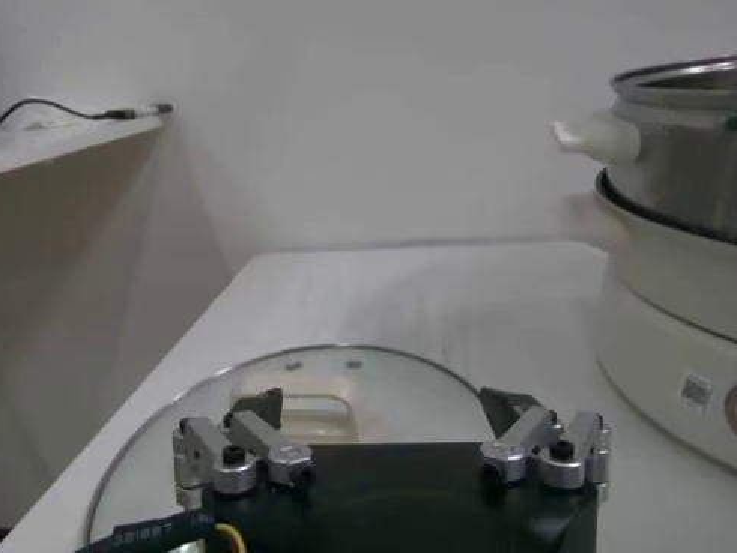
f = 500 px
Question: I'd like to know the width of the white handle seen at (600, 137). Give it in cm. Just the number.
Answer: 4.9

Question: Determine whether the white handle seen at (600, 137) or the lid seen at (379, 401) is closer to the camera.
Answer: white handle

